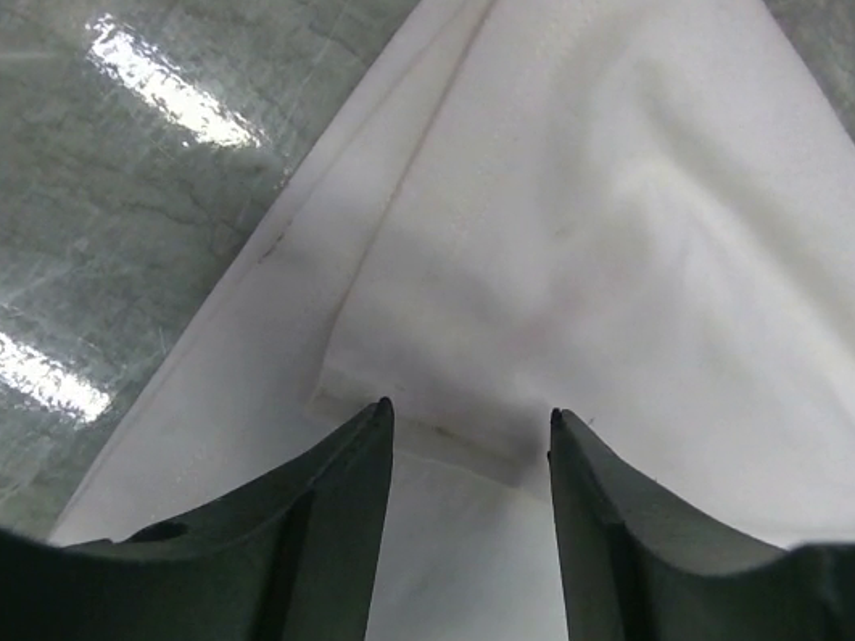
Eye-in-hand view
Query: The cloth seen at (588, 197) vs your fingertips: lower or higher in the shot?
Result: higher
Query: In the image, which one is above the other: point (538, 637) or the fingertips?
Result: the fingertips
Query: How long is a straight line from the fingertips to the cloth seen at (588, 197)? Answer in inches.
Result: 2.7 in
